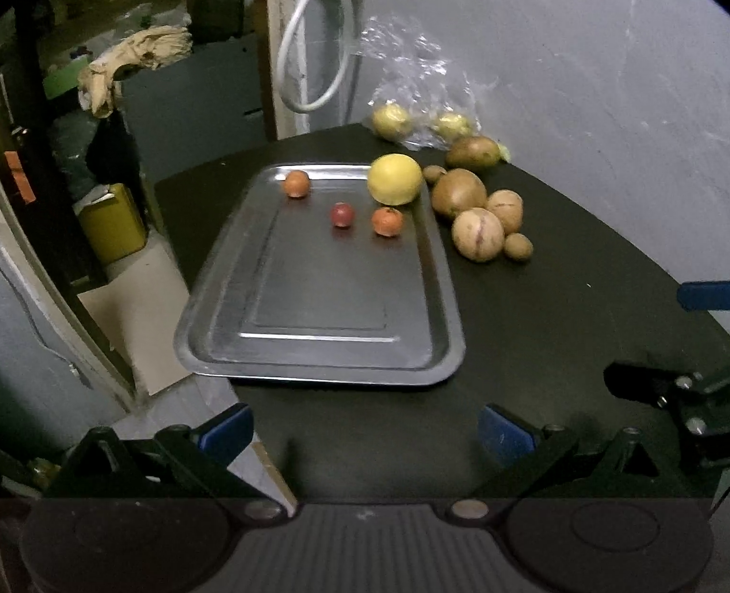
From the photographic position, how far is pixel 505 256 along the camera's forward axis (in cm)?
33.0

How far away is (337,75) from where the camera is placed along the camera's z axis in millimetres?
663

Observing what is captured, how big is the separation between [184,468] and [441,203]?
32.1 cm

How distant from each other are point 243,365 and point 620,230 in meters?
0.481

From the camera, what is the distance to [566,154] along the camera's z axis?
0.412 m

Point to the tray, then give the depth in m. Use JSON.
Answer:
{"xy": [316, 363], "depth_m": 0.239}

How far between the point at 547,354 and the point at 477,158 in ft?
0.939

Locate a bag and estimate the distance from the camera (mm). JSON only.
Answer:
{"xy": [423, 110], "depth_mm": 471}

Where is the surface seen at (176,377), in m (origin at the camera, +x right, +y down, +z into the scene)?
(-0.634, 0.263, 1.046)

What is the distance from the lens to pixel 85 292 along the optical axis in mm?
1302

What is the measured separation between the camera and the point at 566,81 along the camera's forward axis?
1.159ft

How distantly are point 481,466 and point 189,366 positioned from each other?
0.201m

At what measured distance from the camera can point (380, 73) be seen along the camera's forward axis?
0.641 meters

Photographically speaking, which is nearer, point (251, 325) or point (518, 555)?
point (518, 555)

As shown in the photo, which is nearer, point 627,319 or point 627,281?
point 627,319

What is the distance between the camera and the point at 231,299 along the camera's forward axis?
10.95 inches

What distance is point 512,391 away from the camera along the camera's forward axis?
0.226 m

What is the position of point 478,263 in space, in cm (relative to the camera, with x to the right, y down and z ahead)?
(10.6, -3.2, 32.1)

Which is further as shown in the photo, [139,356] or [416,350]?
[139,356]
